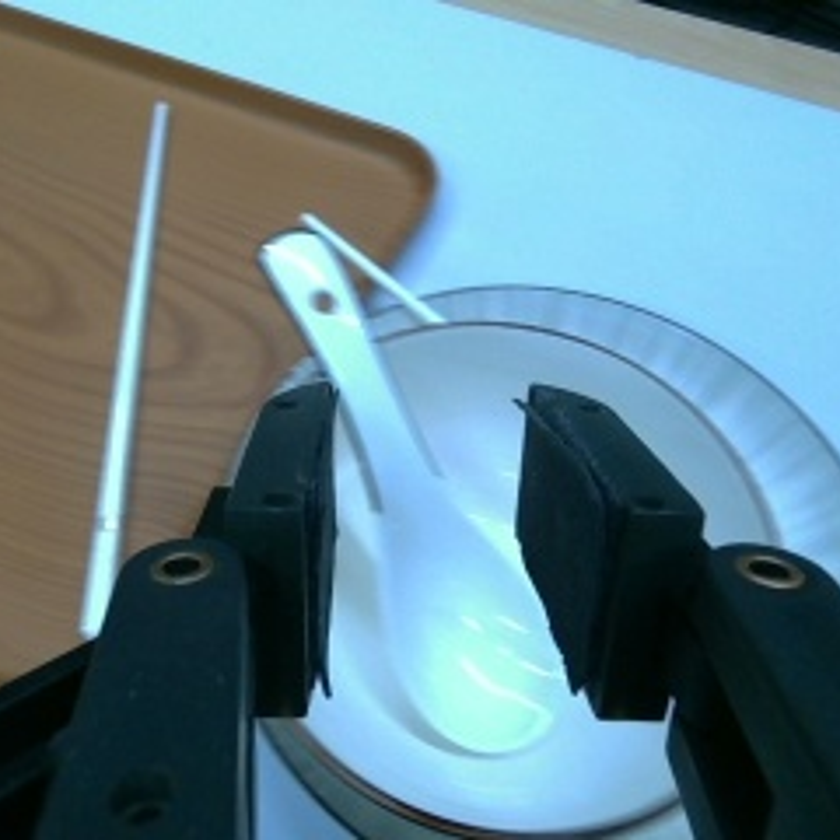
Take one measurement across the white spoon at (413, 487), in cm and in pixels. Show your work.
Actual span: about 12.8 cm
Edge pixels: (328, 248), (508, 752)
Span in the image = sqrt((508 - 328)^2 + (752 - 248)^2) = 535 px
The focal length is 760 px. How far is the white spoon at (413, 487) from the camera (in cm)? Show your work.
Depth = focal length * actual span / span in the image = 760 * 12.8 / 535 = 18.2 cm
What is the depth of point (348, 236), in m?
0.31
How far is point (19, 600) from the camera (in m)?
0.22
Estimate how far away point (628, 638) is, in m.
0.08
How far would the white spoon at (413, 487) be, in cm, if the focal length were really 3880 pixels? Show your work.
Depth = focal length * actual span / span in the image = 3880 * 12.8 / 535 = 92.8 cm
